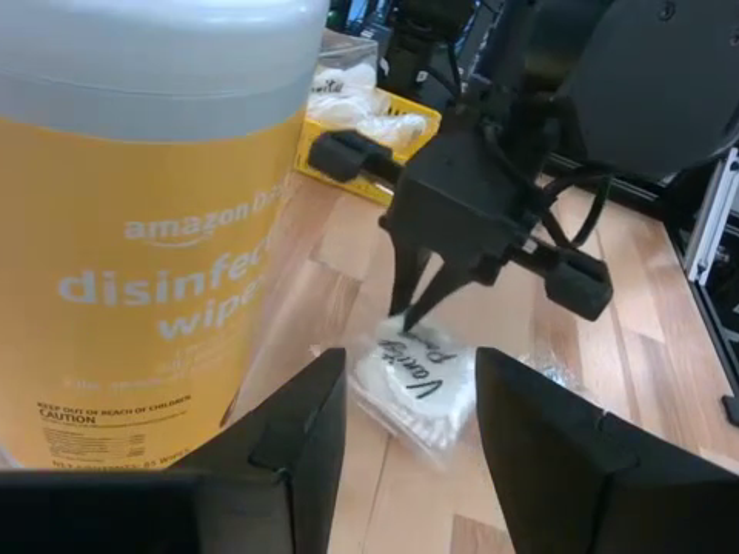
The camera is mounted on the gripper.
- From where the camera stands, is point [404, 311] or point [2, 362] closer? Answer in a sentence.
- Out of point [404, 311] and point [2, 362], closest to the camera is point [2, 362].
- If you measured from the camera, would point [635, 340] or point [397, 257] be closer? Answer in a sentence.
- In this photo, of point [635, 340] and point [397, 257], the one closer to the camera is point [397, 257].
- Point [307, 531] is how far from the camera? Answer in a sentence.
- Relative to the camera, point [307, 531] sits at a depth of 6.7 centimeters.
- what depth is point [658, 480] at
Answer in a sentence.
- From where the picture was taken, point [658, 480] is about 5.5 centimeters away.
- Estimate depth: point [334, 90]. Answer in a sentence.
- Point [334, 90] is at a depth of 42.4 centimeters.
- How much distance lies between point [334, 90] and point [307, 531], point to point? Answer in a sentence.
- The 3D distance between point [334, 90] and point [307, 531] comes to 40.6 centimeters.
